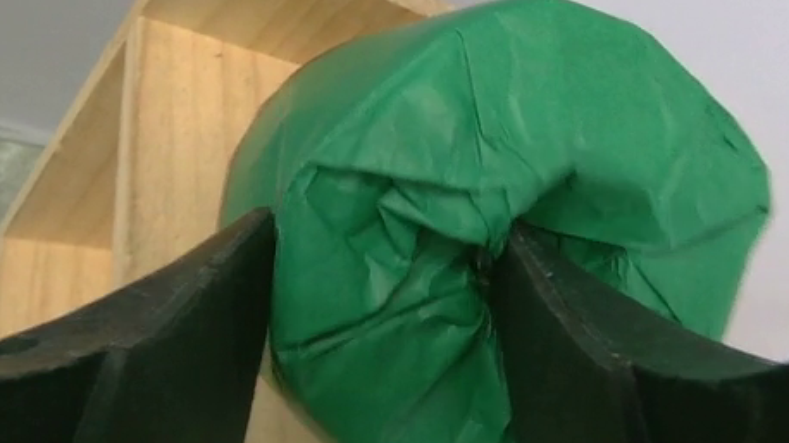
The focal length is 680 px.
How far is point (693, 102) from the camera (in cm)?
13.6
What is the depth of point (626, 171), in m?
0.126
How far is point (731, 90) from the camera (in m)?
0.402
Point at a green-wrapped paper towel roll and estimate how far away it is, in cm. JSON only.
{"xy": [536, 109], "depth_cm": 12.2}
